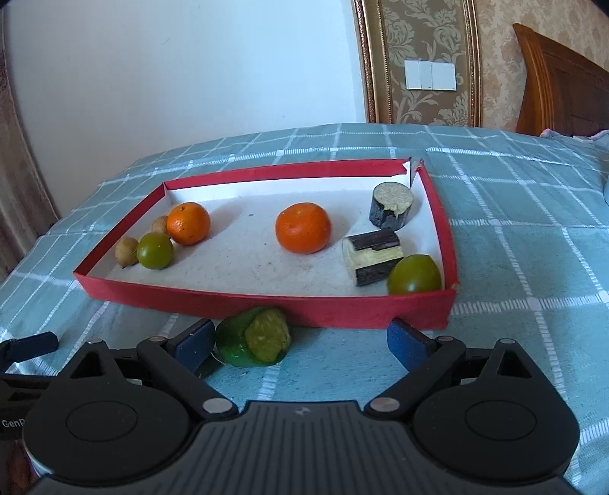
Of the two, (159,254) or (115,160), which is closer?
(159,254)

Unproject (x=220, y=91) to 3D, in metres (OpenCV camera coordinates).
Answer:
(-0.245, -0.484, 0.731)

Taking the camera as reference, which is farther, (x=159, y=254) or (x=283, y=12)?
(x=283, y=12)

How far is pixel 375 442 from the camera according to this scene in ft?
0.146

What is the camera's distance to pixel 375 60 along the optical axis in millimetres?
626

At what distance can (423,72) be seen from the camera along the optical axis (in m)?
0.651

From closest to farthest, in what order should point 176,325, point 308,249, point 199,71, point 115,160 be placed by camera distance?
point 176,325 < point 308,249 < point 199,71 < point 115,160

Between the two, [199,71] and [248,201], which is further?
[199,71]

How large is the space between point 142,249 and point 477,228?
0.309m

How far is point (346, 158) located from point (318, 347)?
1.013 ft

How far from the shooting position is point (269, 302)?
159 millimetres

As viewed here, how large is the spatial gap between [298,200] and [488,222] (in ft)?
0.661

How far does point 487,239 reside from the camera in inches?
8.52

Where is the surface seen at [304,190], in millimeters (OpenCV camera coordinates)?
(3, -71, 317)

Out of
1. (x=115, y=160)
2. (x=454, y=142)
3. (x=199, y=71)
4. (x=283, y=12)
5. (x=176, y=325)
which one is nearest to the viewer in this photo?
(x=176, y=325)

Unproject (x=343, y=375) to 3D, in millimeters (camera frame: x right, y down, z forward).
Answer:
(23, 68, 149)

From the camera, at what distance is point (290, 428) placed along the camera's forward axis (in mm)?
49

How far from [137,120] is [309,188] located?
0.777 metres

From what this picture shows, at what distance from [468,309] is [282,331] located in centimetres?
12.4

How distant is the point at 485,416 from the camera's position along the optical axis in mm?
45

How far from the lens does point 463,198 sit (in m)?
0.275

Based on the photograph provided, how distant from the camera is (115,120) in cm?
72.2

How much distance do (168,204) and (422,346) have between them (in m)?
0.356
